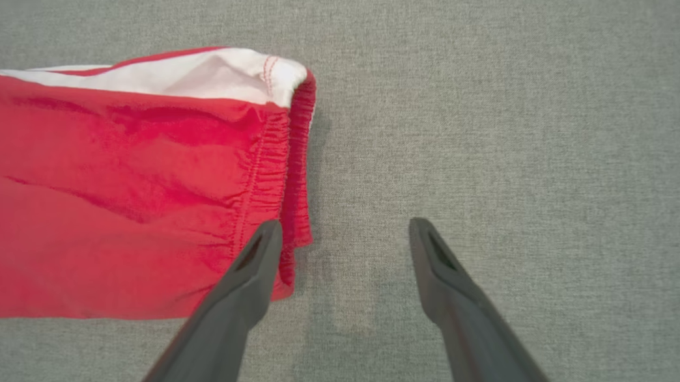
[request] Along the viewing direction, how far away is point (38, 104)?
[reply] About 17.4 cm.
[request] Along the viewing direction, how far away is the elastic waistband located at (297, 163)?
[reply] About 14.9 cm.
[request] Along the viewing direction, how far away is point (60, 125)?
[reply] About 17.3 cm.
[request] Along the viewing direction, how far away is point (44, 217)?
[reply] About 15.8 cm.
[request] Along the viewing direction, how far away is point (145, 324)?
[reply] About 17.2 cm.
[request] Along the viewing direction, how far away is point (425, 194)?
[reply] About 17.5 cm.
